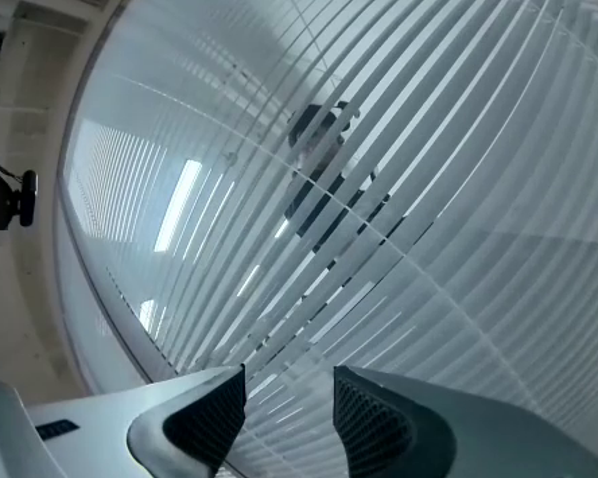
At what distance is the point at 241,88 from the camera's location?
212mm

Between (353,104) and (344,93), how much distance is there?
0.051ft

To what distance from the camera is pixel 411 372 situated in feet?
0.564

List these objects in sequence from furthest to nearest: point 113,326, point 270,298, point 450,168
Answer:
point 113,326 > point 270,298 > point 450,168

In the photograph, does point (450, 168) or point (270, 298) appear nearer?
point (450, 168)

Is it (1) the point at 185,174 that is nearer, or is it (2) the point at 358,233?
(2) the point at 358,233

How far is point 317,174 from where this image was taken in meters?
0.193

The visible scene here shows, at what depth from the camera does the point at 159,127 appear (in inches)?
10.57

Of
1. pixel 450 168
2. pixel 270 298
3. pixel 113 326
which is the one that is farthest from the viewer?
pixel 113 326

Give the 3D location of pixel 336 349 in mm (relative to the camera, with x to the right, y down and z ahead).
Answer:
(42, 119, 200)

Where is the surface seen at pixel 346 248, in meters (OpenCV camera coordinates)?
(0.045, 0.008, 0.189)

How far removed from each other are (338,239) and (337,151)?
3.22 inches

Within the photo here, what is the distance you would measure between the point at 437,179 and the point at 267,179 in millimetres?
161

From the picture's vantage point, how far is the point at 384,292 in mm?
179

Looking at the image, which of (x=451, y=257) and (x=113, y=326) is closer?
(x=451, y=257)

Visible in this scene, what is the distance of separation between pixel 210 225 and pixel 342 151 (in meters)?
0.176

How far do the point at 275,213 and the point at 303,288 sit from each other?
0.277 ft

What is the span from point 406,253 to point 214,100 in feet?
0.928

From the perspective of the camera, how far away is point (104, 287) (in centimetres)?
40.6

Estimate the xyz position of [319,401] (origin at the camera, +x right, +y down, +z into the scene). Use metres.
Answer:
(0.030, 0.206, 0.211)

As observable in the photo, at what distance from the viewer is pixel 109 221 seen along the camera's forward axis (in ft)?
1.166

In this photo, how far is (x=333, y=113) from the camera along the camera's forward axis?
0.182 metres

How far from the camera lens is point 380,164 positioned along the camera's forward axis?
0.172m
